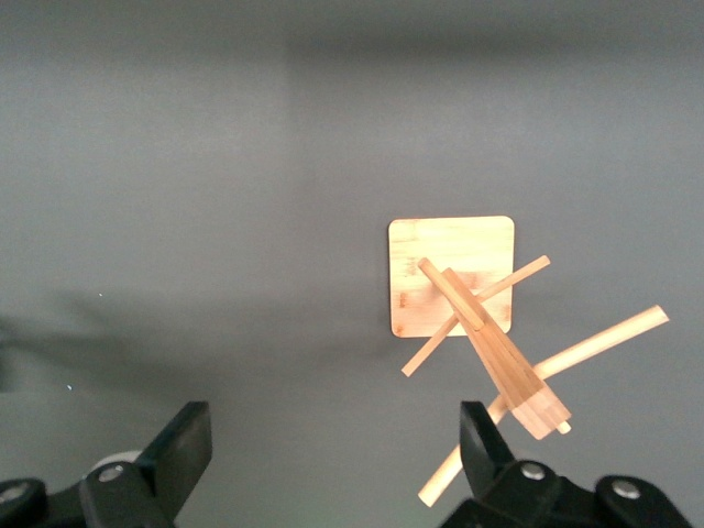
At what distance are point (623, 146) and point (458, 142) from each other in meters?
0.210

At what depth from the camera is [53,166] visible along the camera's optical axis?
1.871 feet

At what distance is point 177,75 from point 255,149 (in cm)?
13.5

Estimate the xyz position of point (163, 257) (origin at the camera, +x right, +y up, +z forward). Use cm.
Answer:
(-26.6, 1.1, 58.9)

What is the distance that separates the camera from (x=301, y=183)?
56.3 cm

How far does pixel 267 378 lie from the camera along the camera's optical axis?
24.29 inches

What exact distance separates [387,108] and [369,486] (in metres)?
0.548

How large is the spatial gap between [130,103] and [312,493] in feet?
2.016

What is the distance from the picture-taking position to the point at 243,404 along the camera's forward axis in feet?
2.053

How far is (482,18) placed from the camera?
1.697ft

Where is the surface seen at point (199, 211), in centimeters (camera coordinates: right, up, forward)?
(-21.0, 7.3, 57.5)

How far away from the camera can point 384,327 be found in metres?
0.596

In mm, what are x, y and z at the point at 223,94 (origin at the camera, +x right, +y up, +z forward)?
(-169, 221, 545)

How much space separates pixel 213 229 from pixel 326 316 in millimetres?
194

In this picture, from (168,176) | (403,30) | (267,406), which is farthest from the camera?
(267,406)

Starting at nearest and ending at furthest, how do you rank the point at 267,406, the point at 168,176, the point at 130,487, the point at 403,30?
the point at 130,487, the point at 403,30, the point at 168,176, the point at 267,406

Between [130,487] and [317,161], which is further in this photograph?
[317,161]

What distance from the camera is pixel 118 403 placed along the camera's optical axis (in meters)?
0.633

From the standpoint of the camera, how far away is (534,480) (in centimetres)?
10.0

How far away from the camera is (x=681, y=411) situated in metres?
0.605

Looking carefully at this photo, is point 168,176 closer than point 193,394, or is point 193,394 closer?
point 168,176

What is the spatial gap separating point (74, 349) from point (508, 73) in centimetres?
71.1

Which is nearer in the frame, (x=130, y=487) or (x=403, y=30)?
(x=130, y=487)
